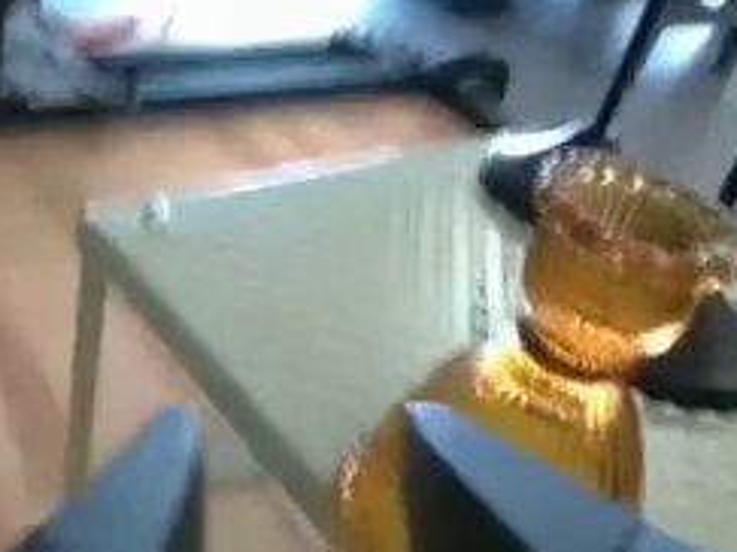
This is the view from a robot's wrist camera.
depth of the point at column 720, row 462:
280 mm
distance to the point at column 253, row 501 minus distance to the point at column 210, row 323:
138 mm
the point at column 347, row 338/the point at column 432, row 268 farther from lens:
the point at column 432, row 268
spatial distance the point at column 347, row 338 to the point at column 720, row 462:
105 mm
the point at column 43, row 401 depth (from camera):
414 mm
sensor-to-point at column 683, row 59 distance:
4026 mm
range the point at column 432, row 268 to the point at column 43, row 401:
194 mm
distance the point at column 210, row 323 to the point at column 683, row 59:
4048 mm
